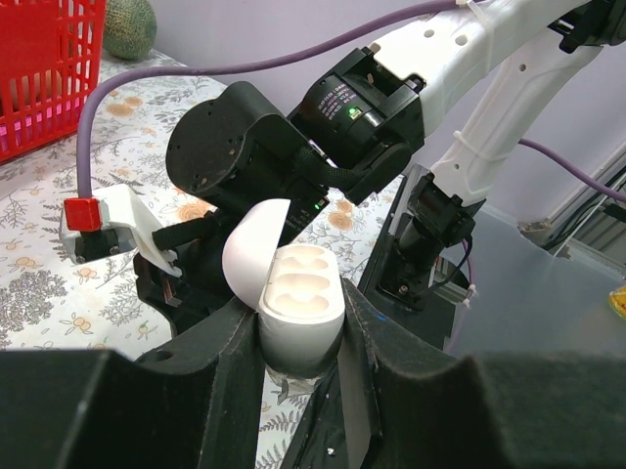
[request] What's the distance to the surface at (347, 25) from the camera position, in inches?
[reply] 27.4 inches.
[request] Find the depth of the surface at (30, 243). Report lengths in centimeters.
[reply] 40.6 centimeters.
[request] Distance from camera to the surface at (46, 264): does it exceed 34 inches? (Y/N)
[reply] N.
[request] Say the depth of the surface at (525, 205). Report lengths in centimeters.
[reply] 76.5 centimeters.
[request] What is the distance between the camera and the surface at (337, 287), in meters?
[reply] 0.113 meters.
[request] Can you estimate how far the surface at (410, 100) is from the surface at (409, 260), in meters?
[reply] 0.352 meters.
